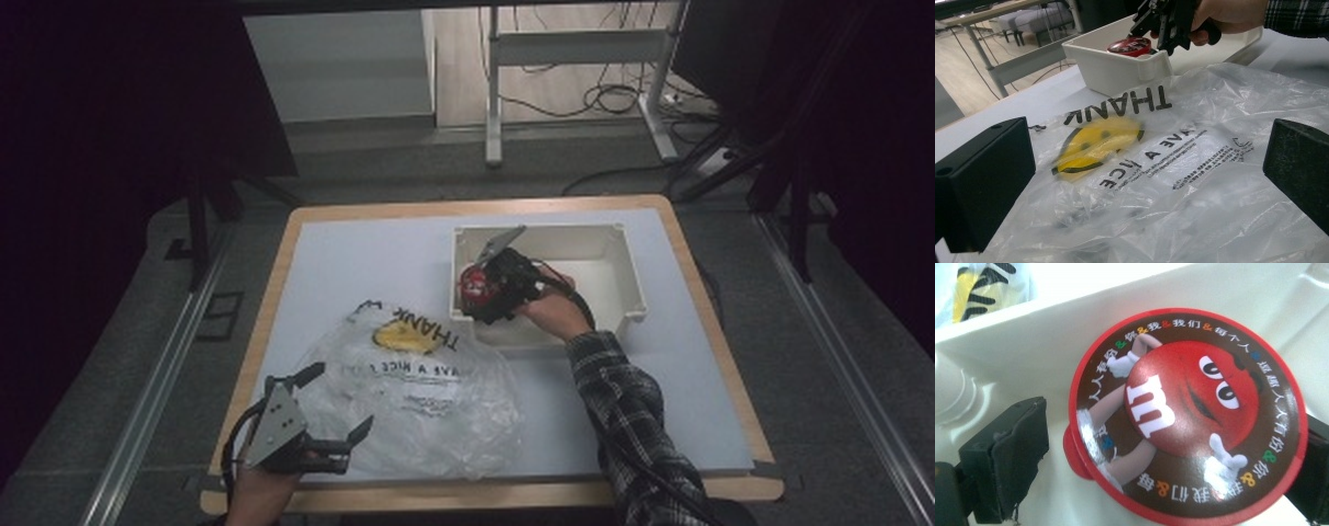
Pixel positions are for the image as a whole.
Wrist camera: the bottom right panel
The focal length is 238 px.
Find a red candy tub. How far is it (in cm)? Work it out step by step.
Pixel: (1186, 416)
Endpoints: (1070, 401), (1307, 434)
Span in pixels = sqrt((1307 - 1070)^2 + (434 - 401)^2) = 239 px
True span: about 5.7 cm
Distance = focal length * true span / span in pixels = 238 * 5.7 / 239 = 5.7 cm
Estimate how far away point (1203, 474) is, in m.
0.052
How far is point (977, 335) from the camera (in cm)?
6.9
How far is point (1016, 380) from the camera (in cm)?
9.1
